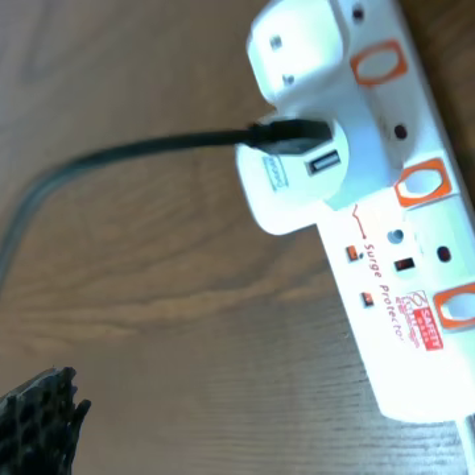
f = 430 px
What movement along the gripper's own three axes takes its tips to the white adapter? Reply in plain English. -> Move the gripper 38 millimeters right, 20 millimeters up and 85 millimeters forward.
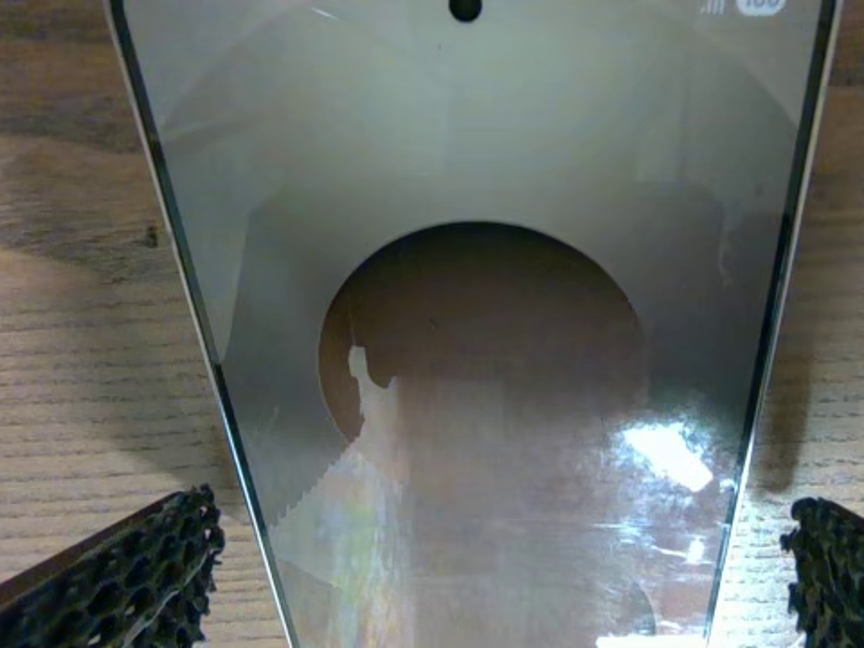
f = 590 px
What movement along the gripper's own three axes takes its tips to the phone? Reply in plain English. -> Move the gripper 3 millimeters left, 56 millimeters up and 4 millimeters forward.
